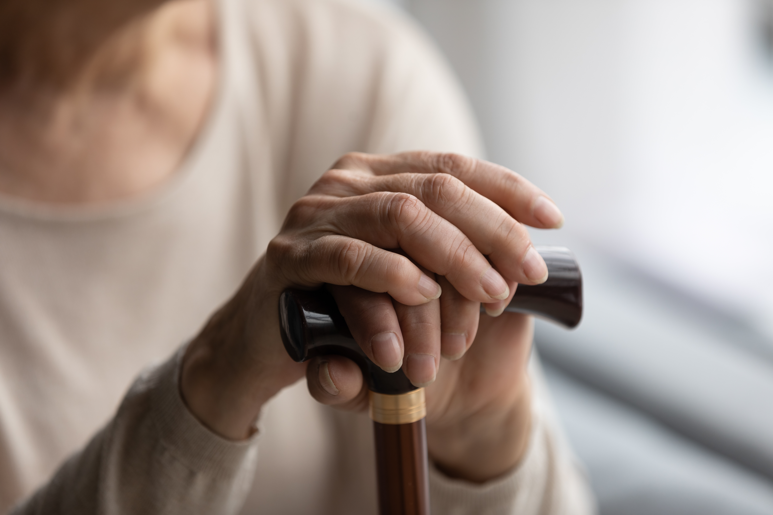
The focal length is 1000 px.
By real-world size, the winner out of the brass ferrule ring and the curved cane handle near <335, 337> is the curved cane handle.
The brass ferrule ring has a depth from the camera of 0.403 m.
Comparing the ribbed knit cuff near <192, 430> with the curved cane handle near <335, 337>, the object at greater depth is the ribbed knit cuff.
